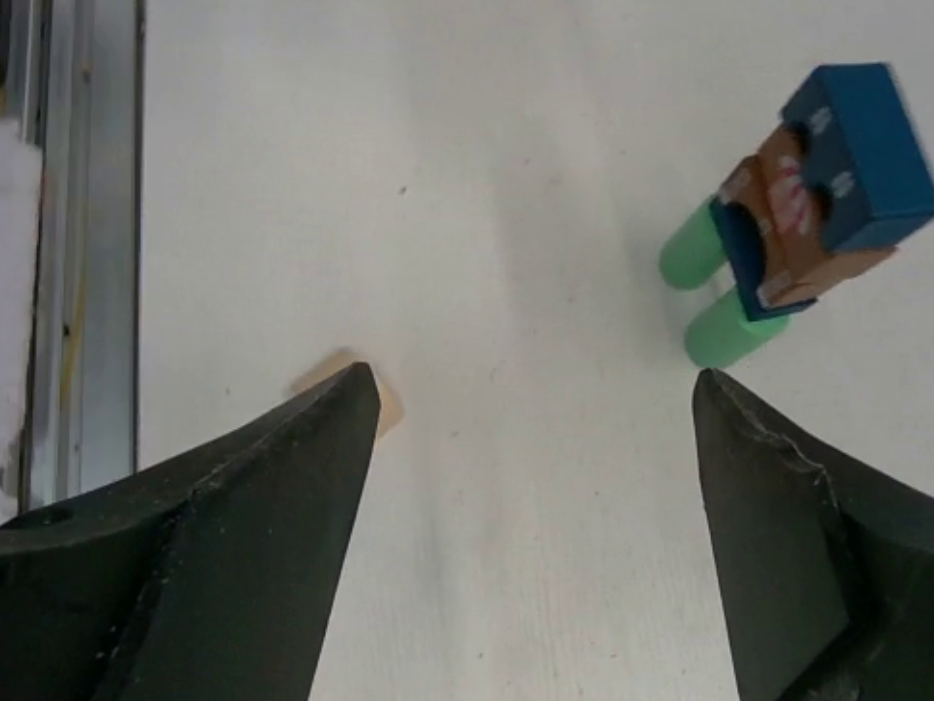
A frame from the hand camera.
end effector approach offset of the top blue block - 10.6 cm
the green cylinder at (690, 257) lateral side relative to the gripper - right
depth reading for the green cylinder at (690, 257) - 37.1 cm
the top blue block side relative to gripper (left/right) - right
